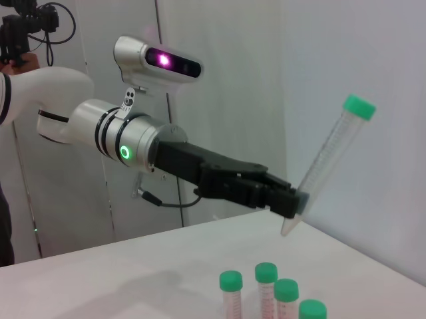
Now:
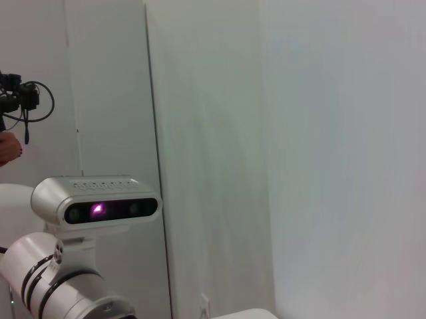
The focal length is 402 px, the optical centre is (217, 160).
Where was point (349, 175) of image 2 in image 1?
[361, 73]
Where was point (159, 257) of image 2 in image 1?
[171, 185]
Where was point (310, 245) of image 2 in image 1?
[322, 145]
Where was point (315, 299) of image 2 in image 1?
[325, 193]
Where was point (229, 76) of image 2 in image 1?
out of view
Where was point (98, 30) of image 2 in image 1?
out of view
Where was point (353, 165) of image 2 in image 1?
[365, 63]
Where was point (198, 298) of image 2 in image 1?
[209, 218]
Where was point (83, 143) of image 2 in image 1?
[92, 75]
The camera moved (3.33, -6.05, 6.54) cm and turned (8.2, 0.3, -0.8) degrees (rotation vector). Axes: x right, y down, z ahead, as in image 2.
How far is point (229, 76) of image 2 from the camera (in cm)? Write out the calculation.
Match in image 1: out of view, so can't triangulate
Depth by eye ≈ 127.9 cm
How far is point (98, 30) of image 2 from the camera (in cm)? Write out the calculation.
Match in image 1: out of view, so can't triangulate
Depth by eye ≈ 195.5 cm
